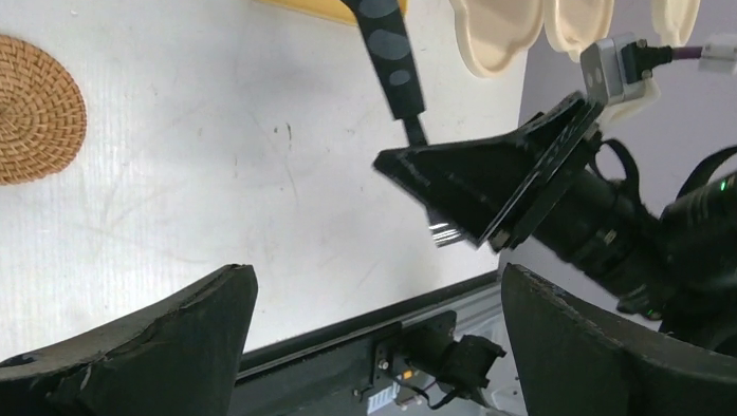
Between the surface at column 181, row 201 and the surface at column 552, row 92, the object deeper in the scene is the surface at column 552, row 92.
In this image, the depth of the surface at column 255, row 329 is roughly 49 cm.
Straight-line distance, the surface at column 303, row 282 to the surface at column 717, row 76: 65 cm.
